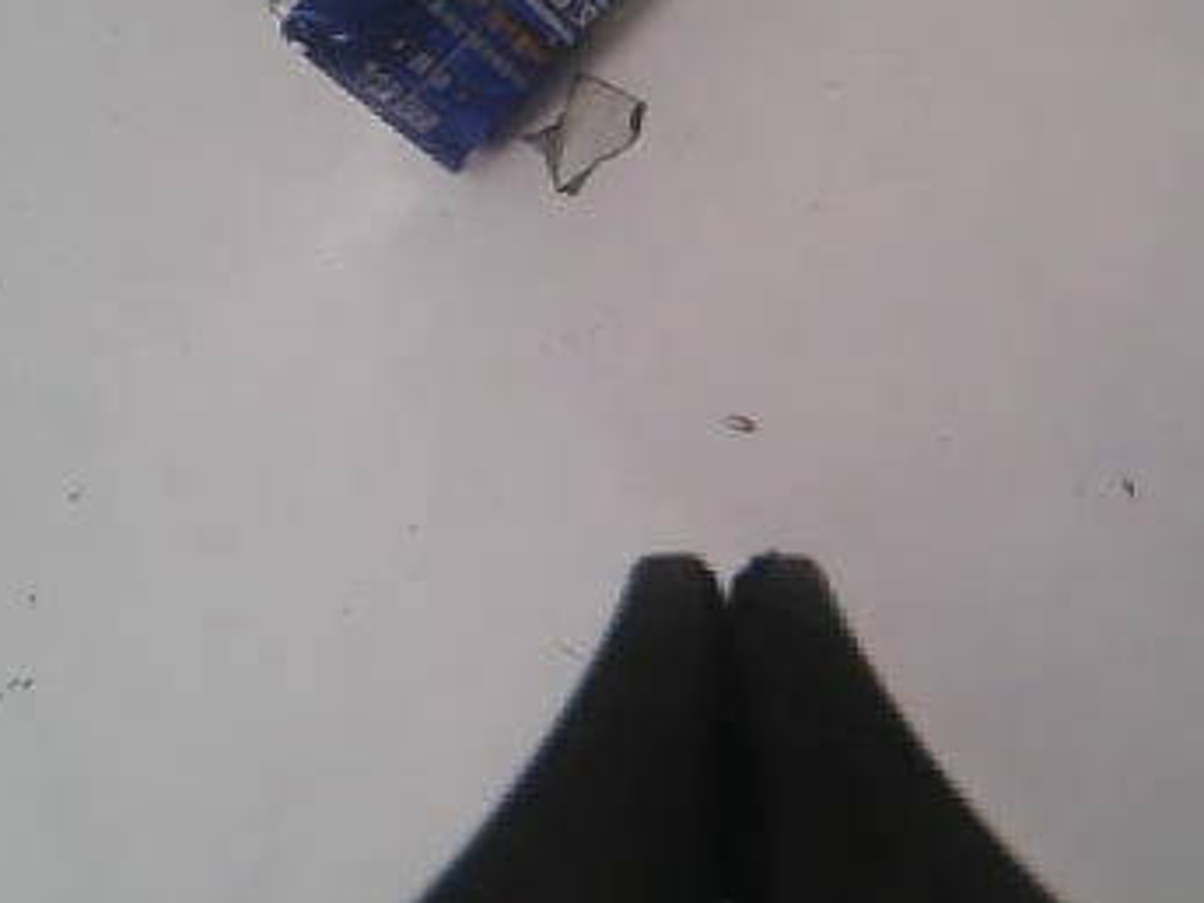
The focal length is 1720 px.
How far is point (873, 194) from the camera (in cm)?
25.0
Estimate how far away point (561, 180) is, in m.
0.286
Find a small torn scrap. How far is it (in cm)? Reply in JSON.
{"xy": [603, 124], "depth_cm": 28.7}
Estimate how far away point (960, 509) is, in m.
0.218
